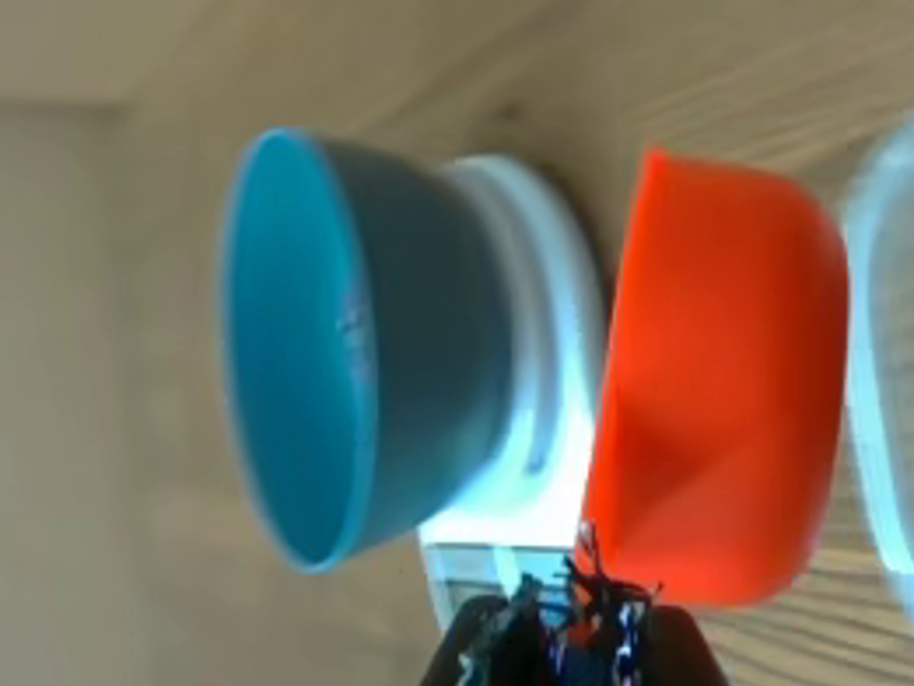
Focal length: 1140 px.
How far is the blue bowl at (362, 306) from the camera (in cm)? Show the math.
Actual size ≈ 13.8 cm
Edge pixels: (365, 148), (365, 547)
Size in pixels = 547 - 148 = 399 px
Distance from the camera = focal length * actual size / size in pixels = 1140 * 13.8 / 399 = 39.4 cm
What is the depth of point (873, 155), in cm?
32.1
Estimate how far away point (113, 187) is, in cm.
112.0
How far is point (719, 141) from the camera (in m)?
0.38
